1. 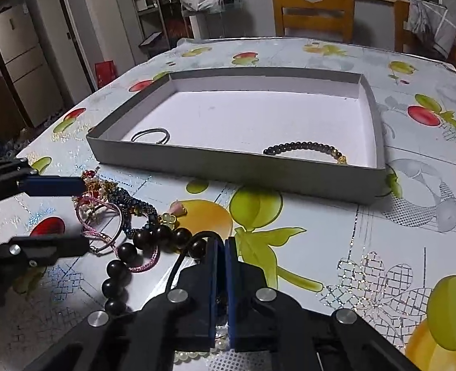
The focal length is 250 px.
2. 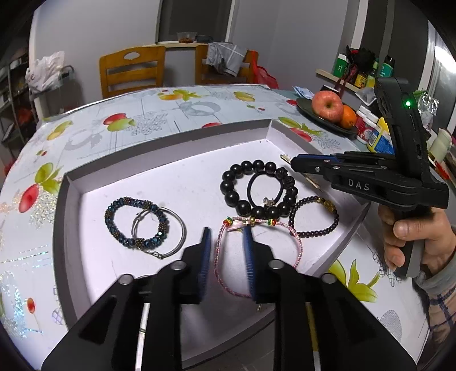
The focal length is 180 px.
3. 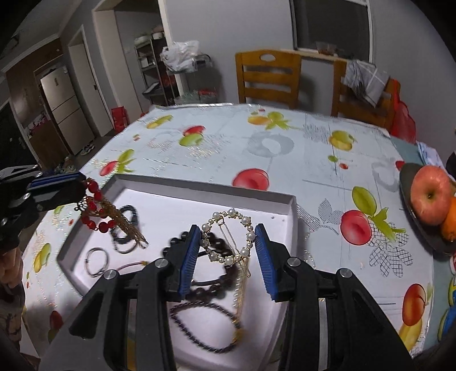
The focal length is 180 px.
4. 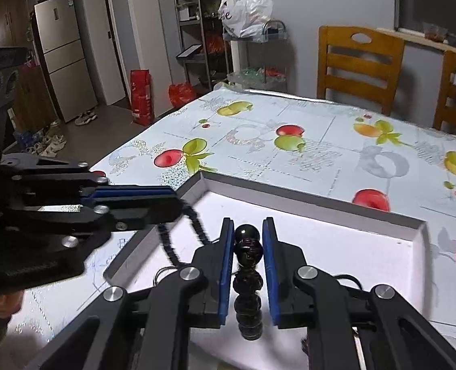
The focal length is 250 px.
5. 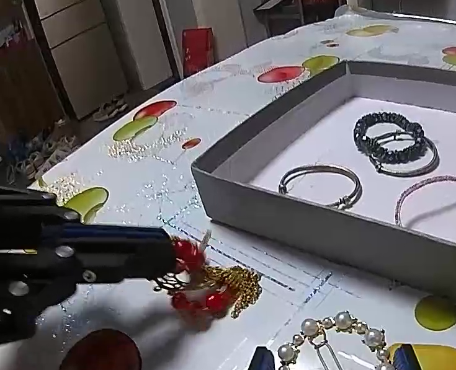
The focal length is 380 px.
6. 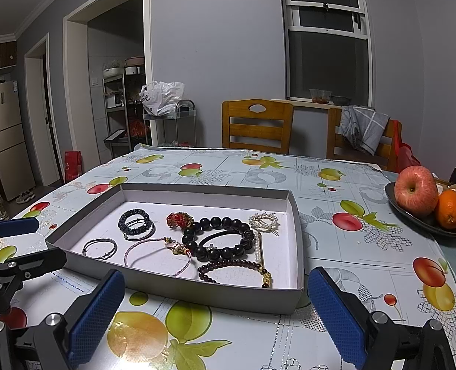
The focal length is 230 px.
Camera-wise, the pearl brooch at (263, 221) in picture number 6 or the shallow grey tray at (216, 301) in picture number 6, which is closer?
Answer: the shallow grey tray
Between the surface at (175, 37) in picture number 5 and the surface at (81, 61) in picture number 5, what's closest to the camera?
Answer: the surface at (175, 37) in picture number 5
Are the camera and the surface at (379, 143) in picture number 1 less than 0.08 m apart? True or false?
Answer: false
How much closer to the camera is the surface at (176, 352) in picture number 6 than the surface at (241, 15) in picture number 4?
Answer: 0.845 m
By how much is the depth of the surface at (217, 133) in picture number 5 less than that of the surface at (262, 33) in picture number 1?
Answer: 0.942 m
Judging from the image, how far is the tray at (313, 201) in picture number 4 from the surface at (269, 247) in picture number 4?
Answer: 0.193 m
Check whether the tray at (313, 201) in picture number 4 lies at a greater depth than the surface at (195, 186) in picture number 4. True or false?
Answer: false
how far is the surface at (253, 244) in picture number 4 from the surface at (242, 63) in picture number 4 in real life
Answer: 1.532 m
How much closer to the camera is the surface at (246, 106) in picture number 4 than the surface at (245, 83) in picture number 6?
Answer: 0.739 m
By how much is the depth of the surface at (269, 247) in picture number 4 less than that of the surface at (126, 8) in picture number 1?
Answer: 1.888 m
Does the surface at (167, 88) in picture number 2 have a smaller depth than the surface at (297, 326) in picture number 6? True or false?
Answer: false
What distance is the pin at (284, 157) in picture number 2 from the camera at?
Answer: 0.217 m
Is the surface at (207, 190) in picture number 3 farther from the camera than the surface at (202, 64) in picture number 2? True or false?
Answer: false
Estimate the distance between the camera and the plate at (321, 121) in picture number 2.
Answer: 0.369 m
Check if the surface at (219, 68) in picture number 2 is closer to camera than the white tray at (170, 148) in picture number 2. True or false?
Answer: false
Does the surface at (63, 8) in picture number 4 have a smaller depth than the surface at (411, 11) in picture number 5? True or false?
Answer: false
